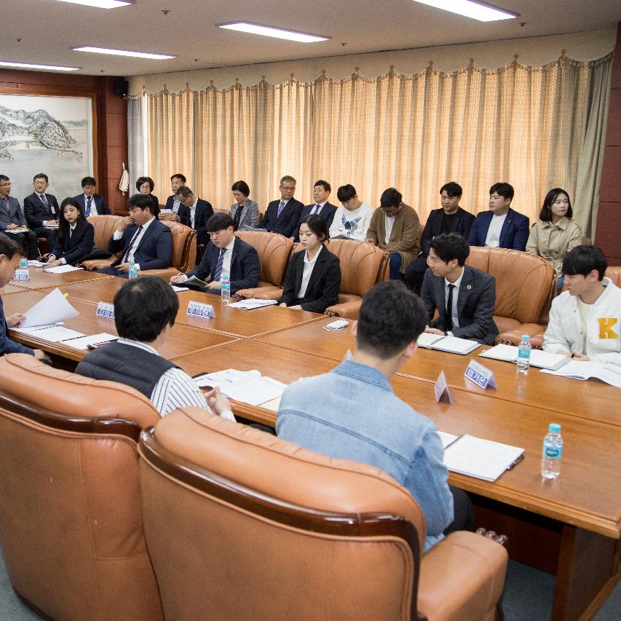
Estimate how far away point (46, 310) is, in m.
3.781
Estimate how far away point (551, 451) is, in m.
2.000
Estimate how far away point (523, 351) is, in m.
2.928
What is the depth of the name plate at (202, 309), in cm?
400.0
